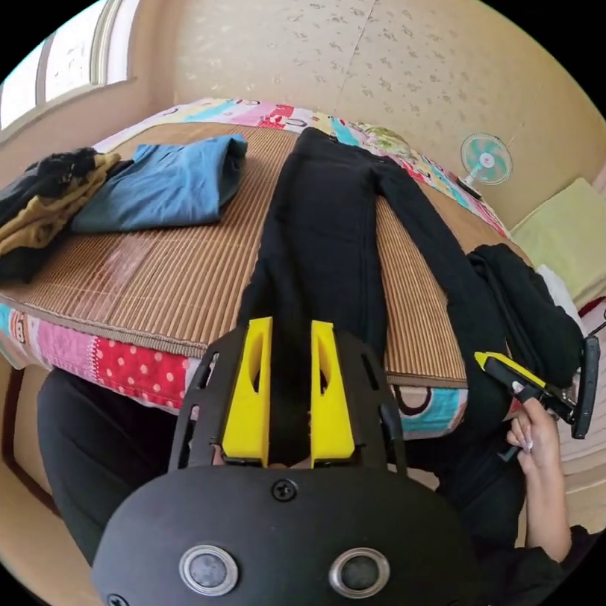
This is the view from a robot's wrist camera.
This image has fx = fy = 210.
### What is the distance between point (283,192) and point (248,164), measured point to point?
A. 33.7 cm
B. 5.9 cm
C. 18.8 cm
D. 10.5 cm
C

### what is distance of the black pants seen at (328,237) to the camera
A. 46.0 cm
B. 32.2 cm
B

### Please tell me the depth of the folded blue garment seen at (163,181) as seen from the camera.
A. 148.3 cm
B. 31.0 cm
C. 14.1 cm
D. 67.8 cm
B

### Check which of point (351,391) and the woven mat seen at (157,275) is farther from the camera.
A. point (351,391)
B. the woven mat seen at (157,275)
B

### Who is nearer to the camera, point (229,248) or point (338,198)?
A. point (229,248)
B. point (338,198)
A

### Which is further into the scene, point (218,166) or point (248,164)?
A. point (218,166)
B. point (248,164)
B

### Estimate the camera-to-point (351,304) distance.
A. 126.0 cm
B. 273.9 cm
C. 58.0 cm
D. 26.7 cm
D

